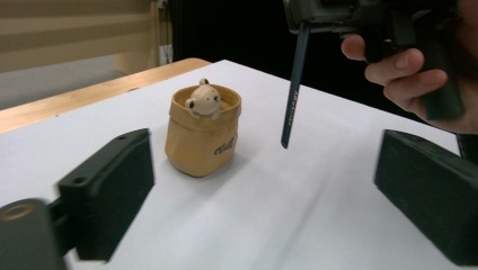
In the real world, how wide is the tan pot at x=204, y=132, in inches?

2.9 inches, roughly.

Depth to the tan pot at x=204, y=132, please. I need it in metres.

I'd estimate 0.238 metres.

